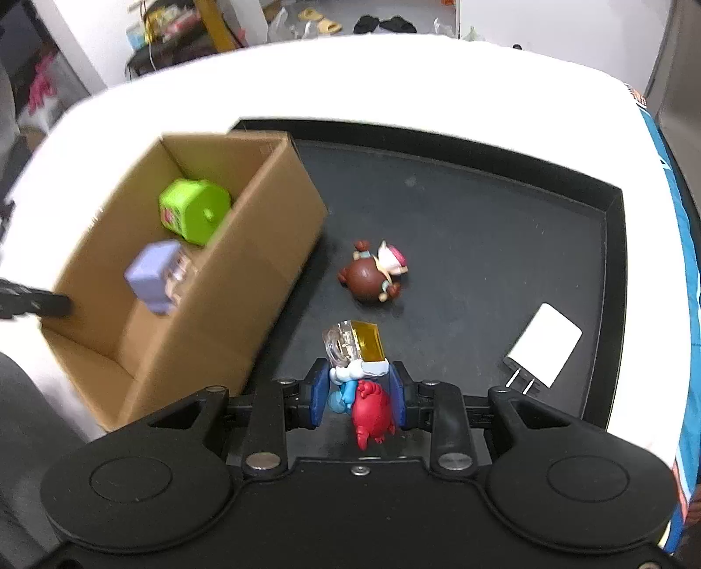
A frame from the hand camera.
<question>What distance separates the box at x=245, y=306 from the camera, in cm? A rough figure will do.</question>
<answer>19 cm or so.</answer>
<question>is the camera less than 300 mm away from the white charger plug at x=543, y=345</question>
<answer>yes</answer>
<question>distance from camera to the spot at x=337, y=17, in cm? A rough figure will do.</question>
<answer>I'd say 159 cm.</answer>
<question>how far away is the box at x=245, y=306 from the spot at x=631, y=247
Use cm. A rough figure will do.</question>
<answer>About 32 cm apart.</answer>
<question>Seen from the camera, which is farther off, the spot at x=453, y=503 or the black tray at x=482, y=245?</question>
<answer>Probably the black tray at x=482, y=245.</answer>
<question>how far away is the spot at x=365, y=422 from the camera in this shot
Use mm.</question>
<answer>Roughly 121 mm.</answer>
